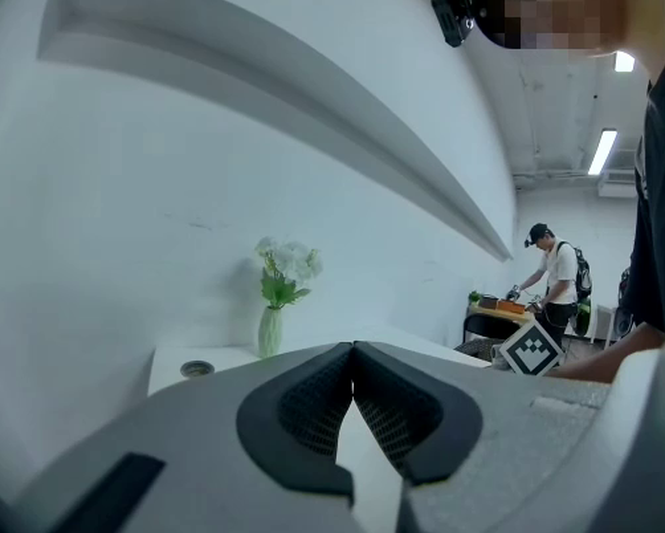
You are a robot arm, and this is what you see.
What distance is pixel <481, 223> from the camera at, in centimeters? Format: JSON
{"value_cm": 143.6}
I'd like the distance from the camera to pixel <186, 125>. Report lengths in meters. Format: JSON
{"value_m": 0.338}
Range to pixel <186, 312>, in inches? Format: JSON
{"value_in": 16.2}
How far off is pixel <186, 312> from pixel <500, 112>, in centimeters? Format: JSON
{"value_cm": 344.8}
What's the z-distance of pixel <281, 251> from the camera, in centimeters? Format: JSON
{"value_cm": 39.3}
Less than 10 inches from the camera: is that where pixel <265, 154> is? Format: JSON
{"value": false}
